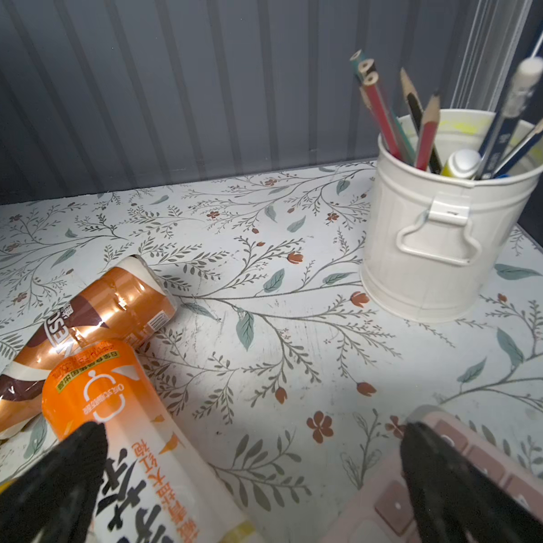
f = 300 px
[INFO] forward fingertip travel left to the pink calculator at pixel column 377, row 519: 18 mm
[INFO] Cam-frame fingertip up/down to face the pink calculator at pixel column 377, row 519: Down
[INFO] the pink calculator at pixel column 377, row 519 left/right of gripper: Right
